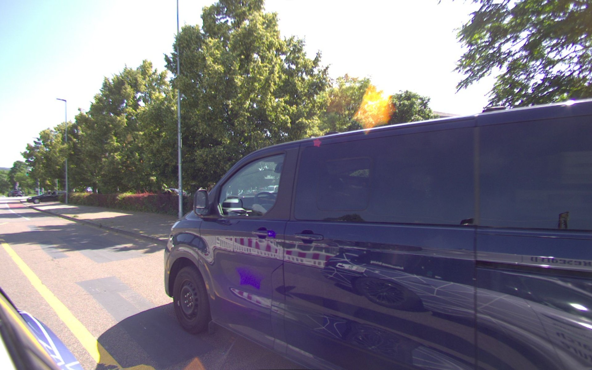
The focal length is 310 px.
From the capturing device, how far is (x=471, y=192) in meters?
1.87

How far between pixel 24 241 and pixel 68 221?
7.29 metres

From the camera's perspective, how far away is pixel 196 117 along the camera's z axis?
11.8m

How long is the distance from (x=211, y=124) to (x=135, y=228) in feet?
15.9

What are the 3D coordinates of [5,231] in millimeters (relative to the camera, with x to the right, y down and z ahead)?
(-10959, 1773, 11785)

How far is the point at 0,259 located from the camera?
678cm

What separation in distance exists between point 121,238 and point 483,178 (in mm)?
10634

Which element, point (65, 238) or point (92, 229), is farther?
point (92, 229)

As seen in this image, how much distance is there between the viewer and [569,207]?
1387 mm

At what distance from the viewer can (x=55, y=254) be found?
726 centimetres

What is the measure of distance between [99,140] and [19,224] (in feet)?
31.5

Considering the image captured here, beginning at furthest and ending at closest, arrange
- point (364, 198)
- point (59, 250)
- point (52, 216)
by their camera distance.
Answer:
1. point (52, 216)
2. point (59, 250)
3. point (364, 198)

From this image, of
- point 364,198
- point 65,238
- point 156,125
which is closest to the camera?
point 364,198

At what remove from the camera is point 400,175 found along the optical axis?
6.09 feet

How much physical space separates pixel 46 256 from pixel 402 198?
8.39m

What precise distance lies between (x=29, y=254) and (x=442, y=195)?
30.3ft

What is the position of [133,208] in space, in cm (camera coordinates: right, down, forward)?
(-934, 140, 1824)

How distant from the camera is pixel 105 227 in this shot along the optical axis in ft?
39.9

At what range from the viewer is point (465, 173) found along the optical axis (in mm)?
1607

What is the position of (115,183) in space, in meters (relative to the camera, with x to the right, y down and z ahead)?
(-13.14, 0.00, 22.92)

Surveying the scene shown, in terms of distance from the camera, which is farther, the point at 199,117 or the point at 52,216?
the point at 52,216

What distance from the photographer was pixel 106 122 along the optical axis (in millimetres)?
21813

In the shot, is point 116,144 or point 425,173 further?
point 116,144
